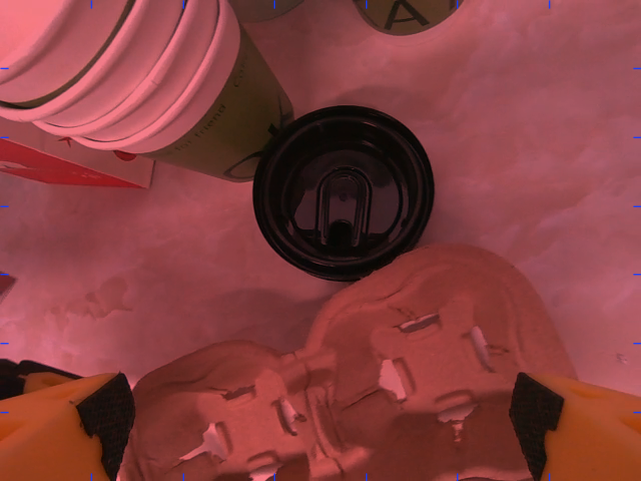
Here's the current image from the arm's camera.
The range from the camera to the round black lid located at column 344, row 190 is 204 millimetres.
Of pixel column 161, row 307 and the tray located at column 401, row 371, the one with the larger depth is pixel column 161, row 307.
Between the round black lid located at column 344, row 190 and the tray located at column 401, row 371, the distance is 97 millimetres.
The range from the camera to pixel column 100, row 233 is 292 millimetres.
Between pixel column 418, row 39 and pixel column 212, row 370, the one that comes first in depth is pixel column 212, row 370.
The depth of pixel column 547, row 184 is 197 millimetres.
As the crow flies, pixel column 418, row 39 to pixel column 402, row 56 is 13 millimetres.
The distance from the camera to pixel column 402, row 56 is 230 millimetres.
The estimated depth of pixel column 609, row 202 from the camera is 188 millimetres.
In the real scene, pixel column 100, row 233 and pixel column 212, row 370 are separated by 162 millimetres, point to point.
